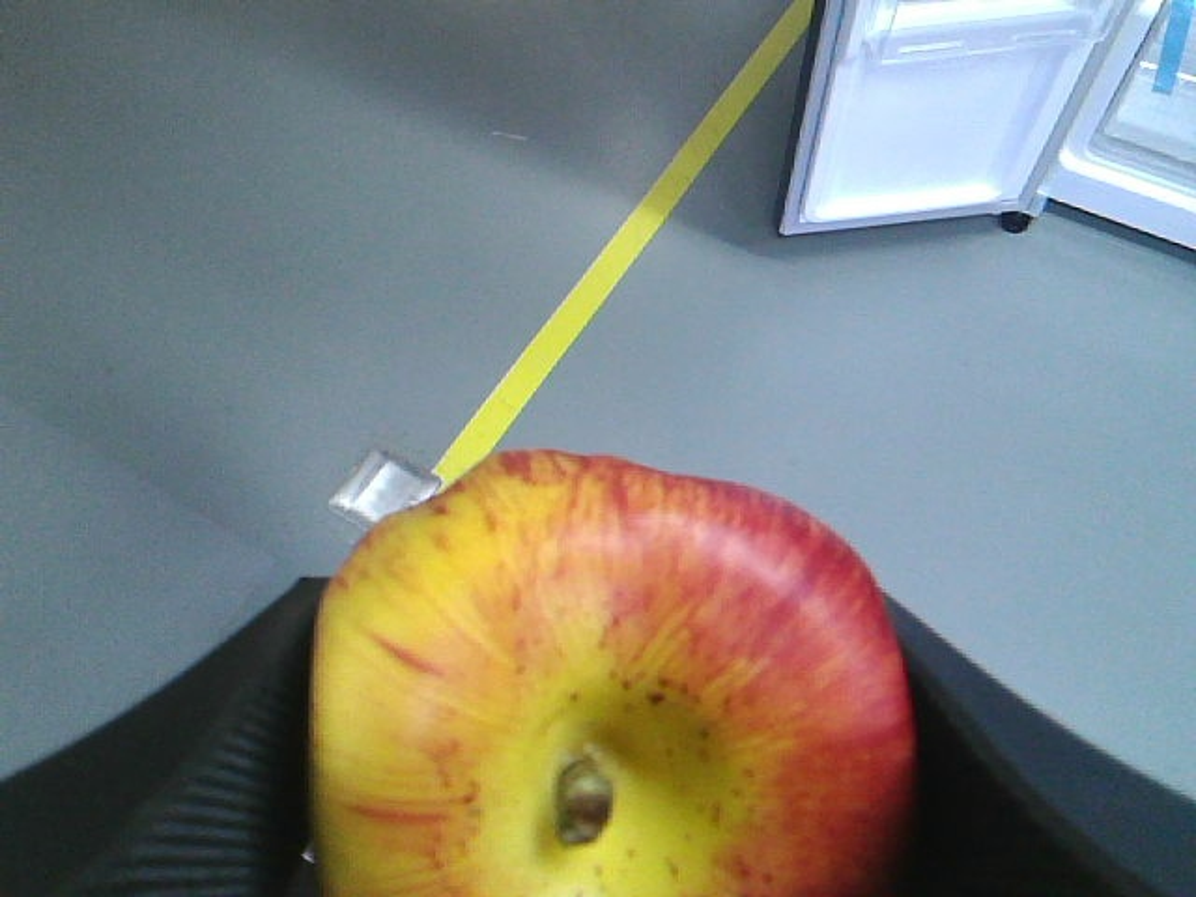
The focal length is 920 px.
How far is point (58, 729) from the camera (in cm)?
111.8
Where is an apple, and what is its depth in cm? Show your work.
Location: (612, 677)
Opposite edges: (314, 673), (905, 673)
Span in pixels = 905 - 314 = 591 px
Actual span ≈ 6.2 cm
Distance = focal length × actual span / span in pixels = 920 × 6.2 / 591 = 9.7 cm
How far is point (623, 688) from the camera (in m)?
0.100
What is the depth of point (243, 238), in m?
1.530
